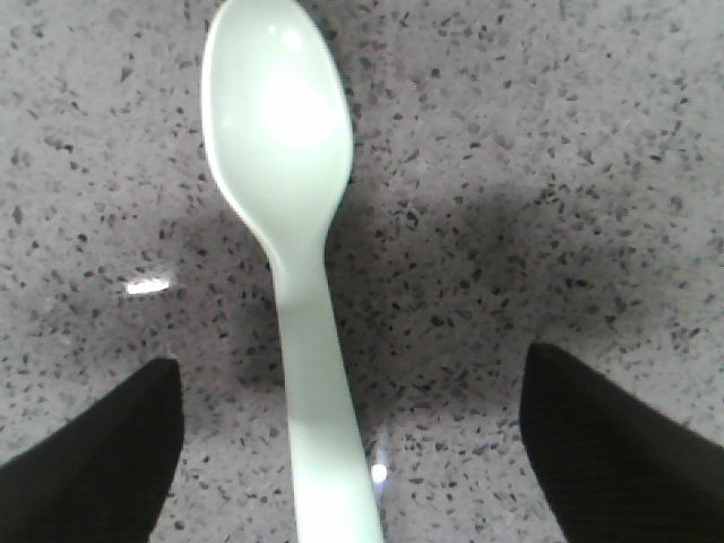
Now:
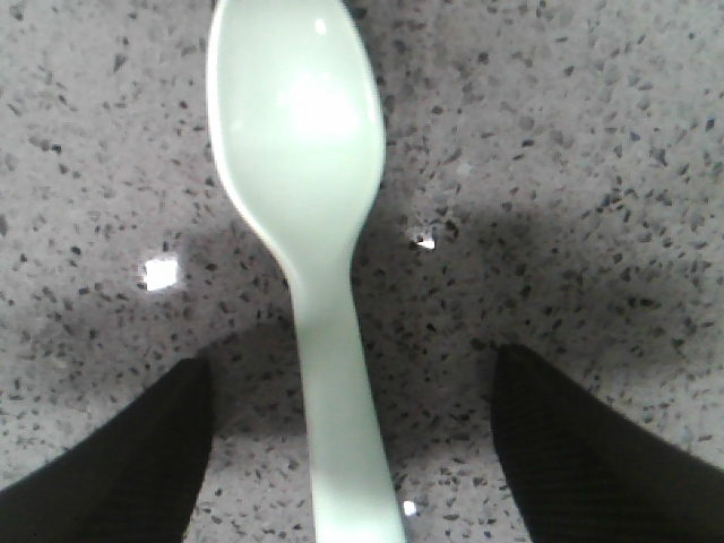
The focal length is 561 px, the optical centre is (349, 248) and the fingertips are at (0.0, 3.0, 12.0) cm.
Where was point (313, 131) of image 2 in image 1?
[292, 132]
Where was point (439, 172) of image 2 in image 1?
[400, 169]
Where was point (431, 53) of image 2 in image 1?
[392, 69]
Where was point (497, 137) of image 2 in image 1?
[449, 140]
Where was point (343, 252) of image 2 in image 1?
[317, 237]
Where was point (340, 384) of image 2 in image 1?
[316, 355]
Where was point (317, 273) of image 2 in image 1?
[295, 256]
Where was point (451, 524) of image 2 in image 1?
[417, 487]
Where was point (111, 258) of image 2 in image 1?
[114, 244]
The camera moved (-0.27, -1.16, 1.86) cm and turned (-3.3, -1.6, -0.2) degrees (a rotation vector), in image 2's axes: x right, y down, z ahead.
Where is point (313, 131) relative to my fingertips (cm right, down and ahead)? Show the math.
In image 1: (292, 132)
Lens distortion: small
Corrected for the turn = (292, 132) rotated by (3.3, 1.6, 0.2) degrees = (308, 98)
Parallax in y = 98 - 131 = -33 px
Pixels from centre = 98 - 248 = -150 px
Depth = (focal length * move down - pixels from centre * move ahead) / parallax = (561 * (-1.16) - (-150) * 1.86) / (-33) = (-650.76 - (-279)) / (-33) = -371.76 / (-33) = 11.3 cm
Right of the camera = (x - centre x) * depth / focal length = (313 - 349) * 11.3 / 561 = -0.7 cm
Down from the camera = (y - centre y) * depth / focal length = (131 - 248) * 11.3 / 561 = -2.4 cm
Offset = (right, down, depth) - fingertips = (-0.7, -2.4, 11.3) - (0.0, 3.0, 12.0) = (-0.7, -5.4, -0.7) cm
Between the fingers? no
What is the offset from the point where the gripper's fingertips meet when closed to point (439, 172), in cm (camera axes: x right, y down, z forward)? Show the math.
In image 1: (400, 169)
Lens distortion: small
Corrected for the turn = (400, 169) rotated by (3.3, 1.6, 0.2) degrees = (417, 136)
Parallax in y = 136 - 172 = -36 px
Pixels from centre = 136 - 248 = -112 px
Depth = (focal length * move down - pixels from centre * move ahead) / parallax = (561 * (-1.16) - (-112) * 1.86) / (-36) = (-650.76 - (-208.32)) / (-36) = -442.44 / (-36) = 12.3 cm
Right of the camera = (x - centre x) * depth / focal length = (439 - 349) * 12.3 / 561 = 2.0 cm
Down from the camera = (y - centre y) * depth / focal length = (172 - 248) * 12.3 / 561 = -1.7 cm
Offset = (right, down, depth) - fingertips = (2.0, -1.7, 12.3) - (0.0, 3.0, 12.0) = (2.0, -4.7, 0.3) cm
Between the fingers? no
